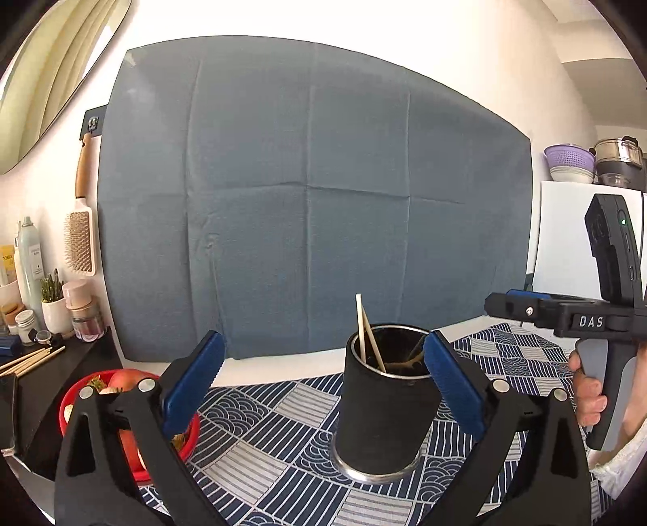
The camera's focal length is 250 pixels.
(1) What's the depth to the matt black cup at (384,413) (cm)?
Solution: 18.0cm.
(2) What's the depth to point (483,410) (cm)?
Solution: 5.8cm.
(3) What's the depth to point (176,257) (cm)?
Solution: 35.9cm.
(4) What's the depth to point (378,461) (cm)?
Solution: 19.3cm.
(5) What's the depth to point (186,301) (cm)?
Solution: 37.7cm.
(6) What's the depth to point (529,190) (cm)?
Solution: 60.9cm.
